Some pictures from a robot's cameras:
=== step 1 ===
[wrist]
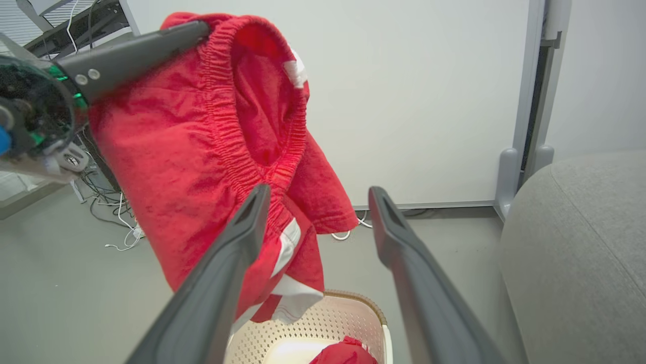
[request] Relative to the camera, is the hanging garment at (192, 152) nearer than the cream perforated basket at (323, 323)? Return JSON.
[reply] {"value": true}
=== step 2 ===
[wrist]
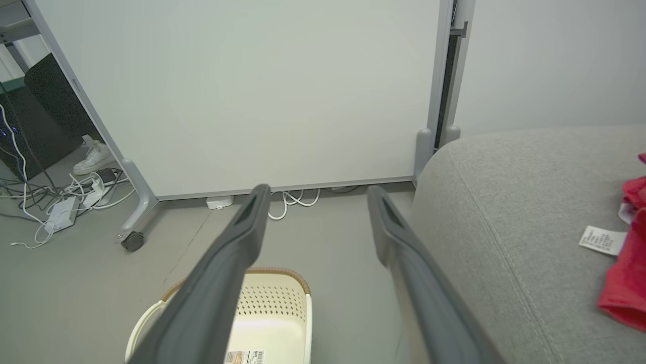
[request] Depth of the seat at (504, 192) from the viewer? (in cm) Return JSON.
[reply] {"value_cm": 29.6}
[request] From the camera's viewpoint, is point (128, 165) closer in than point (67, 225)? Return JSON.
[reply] {"value": true}
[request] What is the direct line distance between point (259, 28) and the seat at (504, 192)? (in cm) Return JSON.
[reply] {"value_cm": 58.5}
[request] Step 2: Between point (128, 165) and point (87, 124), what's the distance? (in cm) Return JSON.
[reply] {"value_cm": 79.7}
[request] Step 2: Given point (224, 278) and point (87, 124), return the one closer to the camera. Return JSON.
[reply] {"value": "point (224, 278)"}
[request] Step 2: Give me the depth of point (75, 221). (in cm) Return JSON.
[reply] {"value_cm": 95.6}
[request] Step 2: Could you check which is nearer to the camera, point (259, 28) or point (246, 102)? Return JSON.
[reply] {"value": "point (259, 28)"}
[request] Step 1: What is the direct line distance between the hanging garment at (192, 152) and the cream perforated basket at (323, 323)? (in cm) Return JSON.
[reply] {"value_cm": 49.5}
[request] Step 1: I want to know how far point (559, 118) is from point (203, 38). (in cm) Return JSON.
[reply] {"value_cm": 75.7}
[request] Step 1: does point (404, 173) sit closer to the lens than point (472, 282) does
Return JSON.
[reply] {"value": false}
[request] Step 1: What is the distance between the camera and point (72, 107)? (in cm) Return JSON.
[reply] {"value_cm": 10.8}
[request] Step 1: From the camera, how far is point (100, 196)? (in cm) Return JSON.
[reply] {"value_cm": 159.3}
